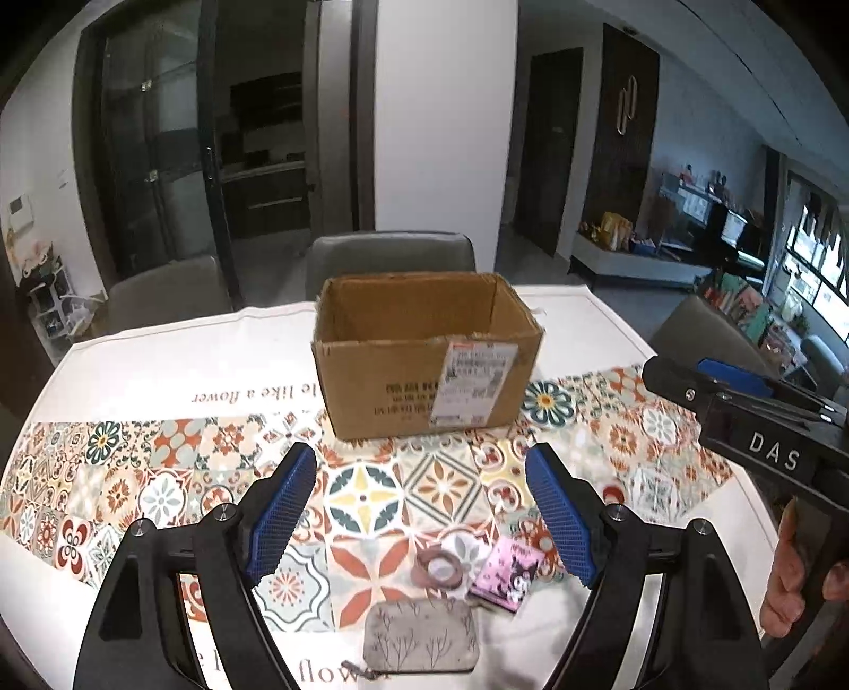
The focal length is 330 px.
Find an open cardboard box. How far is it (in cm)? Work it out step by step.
Position in the image: (425, 367)
Edges: (315, 361), (542, 341)
Span in pixels = √((542 - 315)² + (361 - 341)²) = 228 px
Physical span ≈ 22.7 cm
Distance = focal length × physical span / span in pixels = 330 × 22.7 / 228 = 32.9 cm
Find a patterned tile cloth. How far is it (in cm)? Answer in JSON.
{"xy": [159, 478], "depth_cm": 30.9}
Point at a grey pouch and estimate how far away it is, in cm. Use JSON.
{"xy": [422, 635], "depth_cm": 20.7}
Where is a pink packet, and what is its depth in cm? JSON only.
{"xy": [510, 579], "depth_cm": 23.9}
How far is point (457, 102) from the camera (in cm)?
101.0
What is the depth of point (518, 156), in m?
2.923
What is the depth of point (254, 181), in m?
2.533
